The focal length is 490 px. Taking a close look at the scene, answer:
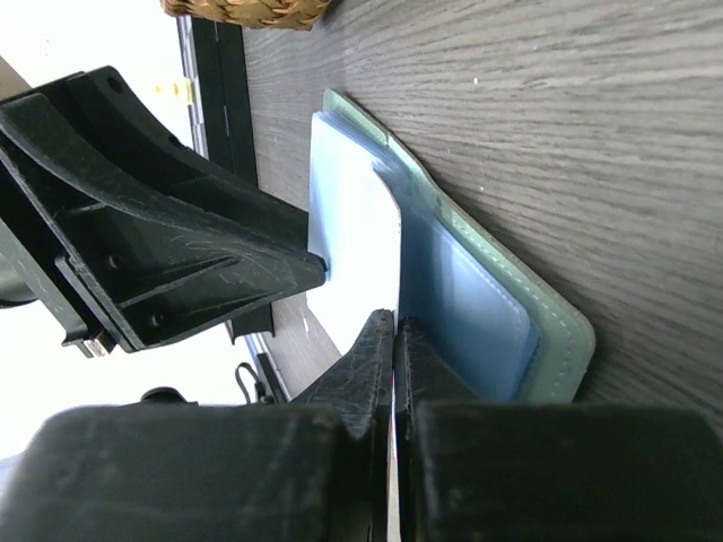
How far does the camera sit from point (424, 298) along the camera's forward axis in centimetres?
14.2

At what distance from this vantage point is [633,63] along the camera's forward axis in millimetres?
76

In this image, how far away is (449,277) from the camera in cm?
13.0

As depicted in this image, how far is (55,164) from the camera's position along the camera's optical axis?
170 millimetres

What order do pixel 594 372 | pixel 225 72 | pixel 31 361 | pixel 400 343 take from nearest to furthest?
1. pixel 594 372
2. pixel 400 343
3. pixel 225 72
4. pixel 31 361

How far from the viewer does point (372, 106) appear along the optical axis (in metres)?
0.18

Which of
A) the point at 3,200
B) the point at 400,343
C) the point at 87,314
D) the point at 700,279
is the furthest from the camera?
the point at 87,314

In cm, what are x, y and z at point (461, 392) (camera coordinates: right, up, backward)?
(1.8, -2.2, -8.8)

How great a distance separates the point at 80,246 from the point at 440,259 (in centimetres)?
13.4

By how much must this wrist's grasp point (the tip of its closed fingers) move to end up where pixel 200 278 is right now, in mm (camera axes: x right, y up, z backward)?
(-76, 14, -57)

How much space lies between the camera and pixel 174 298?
0.693ft

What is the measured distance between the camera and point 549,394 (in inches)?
3.97

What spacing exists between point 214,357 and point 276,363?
1.038 ft

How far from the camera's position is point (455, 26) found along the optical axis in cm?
12.2

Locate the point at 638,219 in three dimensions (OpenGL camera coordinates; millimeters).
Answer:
(47, 9, -79)

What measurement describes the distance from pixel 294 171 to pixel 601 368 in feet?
0.79

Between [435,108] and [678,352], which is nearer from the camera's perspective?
[678,352]

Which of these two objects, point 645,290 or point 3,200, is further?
point 3,200

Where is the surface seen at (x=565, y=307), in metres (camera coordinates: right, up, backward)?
(0.041, -0.007, -0.095)

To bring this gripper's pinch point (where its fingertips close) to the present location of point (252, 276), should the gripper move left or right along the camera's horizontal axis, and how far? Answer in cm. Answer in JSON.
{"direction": "left", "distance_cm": 5.5}

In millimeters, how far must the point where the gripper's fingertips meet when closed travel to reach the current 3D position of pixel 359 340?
28

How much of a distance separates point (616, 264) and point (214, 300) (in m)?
0.17

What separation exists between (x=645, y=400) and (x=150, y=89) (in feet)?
2.05

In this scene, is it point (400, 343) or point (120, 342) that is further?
point (120, 342)

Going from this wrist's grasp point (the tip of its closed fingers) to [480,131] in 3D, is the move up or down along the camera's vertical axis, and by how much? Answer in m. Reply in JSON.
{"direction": "up", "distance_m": 0.052}

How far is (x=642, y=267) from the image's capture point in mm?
79

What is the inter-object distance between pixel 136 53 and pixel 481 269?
23.19 inches
